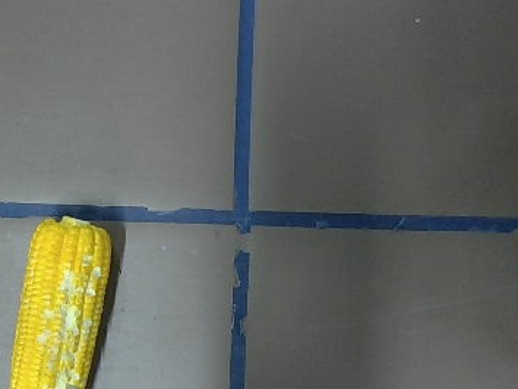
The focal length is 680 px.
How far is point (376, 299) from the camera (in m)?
0.446
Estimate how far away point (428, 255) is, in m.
0.443
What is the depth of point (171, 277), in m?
0.451
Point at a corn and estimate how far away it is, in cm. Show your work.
Position in the image: (70, 252)
Endpoints: (14, 350), (90, 364)
Size in pixels = √((90 - 14)² + (364 - 350)²) = 77 px
Actual size ≈ 4.8 cm
Depth = focal length × actual size / size in pixels = 680 × 4.8 / 77 = 42.4 cm
